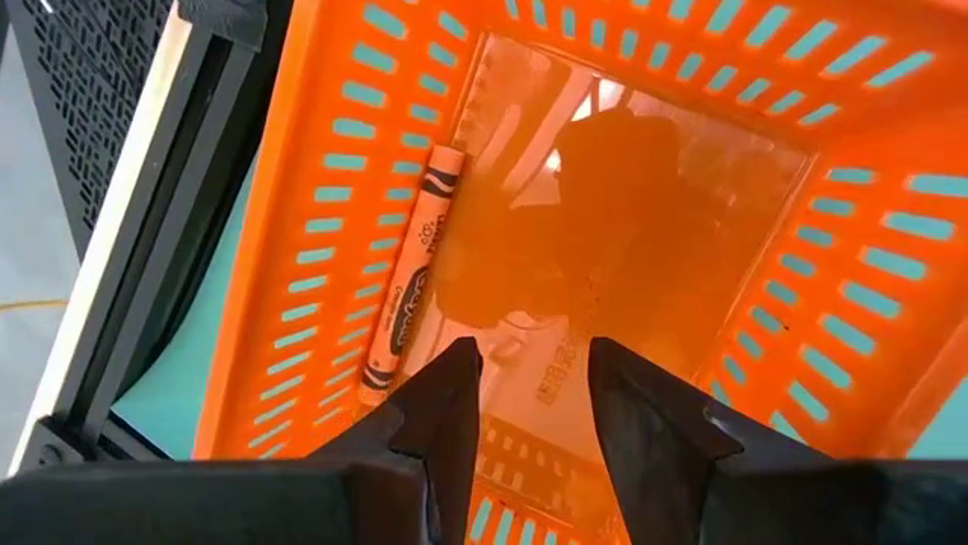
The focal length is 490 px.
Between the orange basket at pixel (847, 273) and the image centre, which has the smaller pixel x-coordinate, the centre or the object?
The centre.
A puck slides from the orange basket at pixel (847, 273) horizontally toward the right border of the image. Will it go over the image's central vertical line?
No.
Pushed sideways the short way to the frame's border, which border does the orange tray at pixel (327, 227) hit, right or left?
Left.
